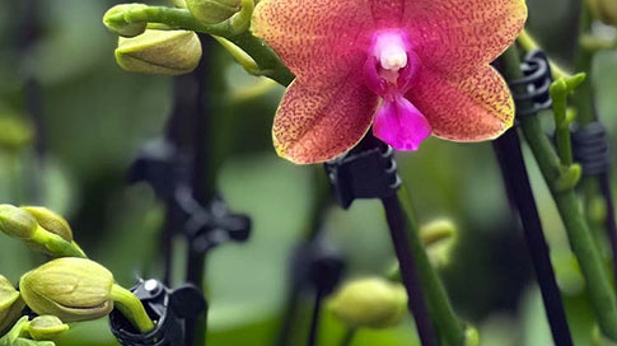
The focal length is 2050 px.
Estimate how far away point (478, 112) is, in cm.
38.1
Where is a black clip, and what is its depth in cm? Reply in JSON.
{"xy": [163, 317], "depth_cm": 38.4}
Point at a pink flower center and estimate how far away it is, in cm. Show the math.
Location: (392, 89)
Opposite edges: (384, 29), (405, 149)
Apparent span = √((405 − 384)² + (149 − 29)²) = 122 px
True span ≈ 2.3 cm
Depth = focal length × true span ÷ apparent span = 2050 × 2.3 ÷ 122 = 38.6 cm
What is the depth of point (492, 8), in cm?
37.8
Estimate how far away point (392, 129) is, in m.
0.380
